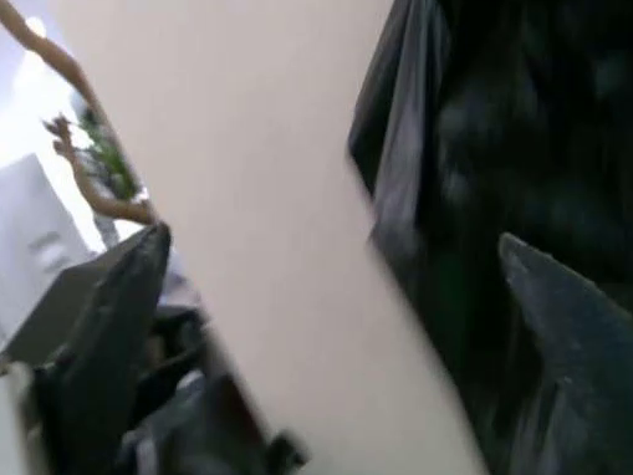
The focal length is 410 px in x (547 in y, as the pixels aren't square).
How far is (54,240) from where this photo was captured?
1.09m

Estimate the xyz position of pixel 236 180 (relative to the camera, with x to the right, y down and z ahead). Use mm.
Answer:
(-107, -56, 531)

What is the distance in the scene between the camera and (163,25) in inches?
19.15

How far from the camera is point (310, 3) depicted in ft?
1.28

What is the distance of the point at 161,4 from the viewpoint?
1.558ft

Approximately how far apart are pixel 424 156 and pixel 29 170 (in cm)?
119.4

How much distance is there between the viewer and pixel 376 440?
60.2cm

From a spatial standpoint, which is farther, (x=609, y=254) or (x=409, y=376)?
(x=409, y=376)

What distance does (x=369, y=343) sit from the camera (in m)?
0.53

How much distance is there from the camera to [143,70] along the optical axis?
53.3cm

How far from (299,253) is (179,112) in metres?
0.22

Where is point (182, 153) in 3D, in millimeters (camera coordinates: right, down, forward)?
(-193, -90, 561)

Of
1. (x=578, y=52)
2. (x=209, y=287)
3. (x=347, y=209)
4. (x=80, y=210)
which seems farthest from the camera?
(x=80, y=210)

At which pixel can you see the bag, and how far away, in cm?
[535, 118], 28.7 cm

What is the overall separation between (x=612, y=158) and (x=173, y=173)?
514 millimetres

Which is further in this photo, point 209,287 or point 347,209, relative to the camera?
point 209,287

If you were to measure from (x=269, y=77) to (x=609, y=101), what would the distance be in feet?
1.00

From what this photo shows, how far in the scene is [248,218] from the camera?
55.1 cm
